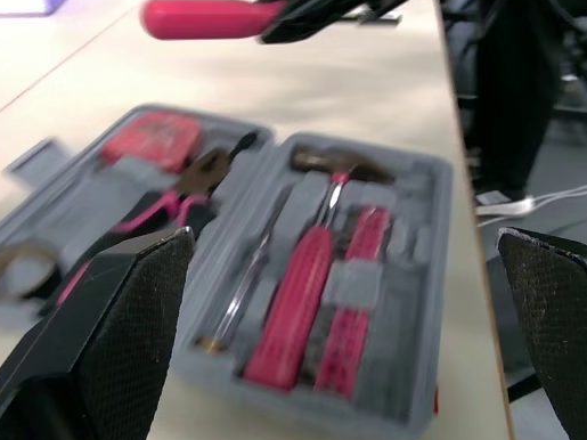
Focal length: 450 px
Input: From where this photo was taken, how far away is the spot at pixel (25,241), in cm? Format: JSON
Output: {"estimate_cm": 26.4}
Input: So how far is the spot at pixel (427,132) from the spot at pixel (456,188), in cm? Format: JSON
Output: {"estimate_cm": 7.0}
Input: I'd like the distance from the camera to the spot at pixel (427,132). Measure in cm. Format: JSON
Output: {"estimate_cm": 36.9}
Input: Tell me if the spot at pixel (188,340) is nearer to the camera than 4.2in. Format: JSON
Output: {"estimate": false}
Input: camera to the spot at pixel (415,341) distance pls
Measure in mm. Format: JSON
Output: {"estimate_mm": 225}
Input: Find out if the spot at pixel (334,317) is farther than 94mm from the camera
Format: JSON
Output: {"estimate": true}
